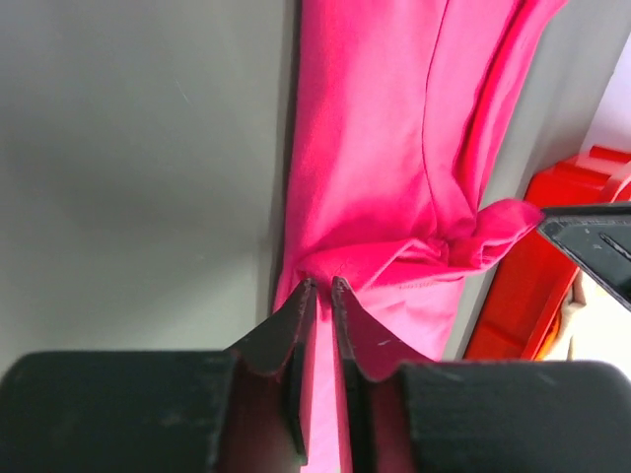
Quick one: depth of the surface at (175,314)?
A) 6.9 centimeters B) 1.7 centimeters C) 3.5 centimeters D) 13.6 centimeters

D

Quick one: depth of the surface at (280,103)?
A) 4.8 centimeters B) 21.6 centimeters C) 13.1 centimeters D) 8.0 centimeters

C

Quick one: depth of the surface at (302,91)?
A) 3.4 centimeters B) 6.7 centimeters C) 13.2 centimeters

C

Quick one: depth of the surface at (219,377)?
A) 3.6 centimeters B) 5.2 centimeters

A

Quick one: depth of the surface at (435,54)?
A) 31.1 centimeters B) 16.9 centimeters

B

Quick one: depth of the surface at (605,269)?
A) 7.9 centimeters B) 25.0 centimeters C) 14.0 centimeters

B

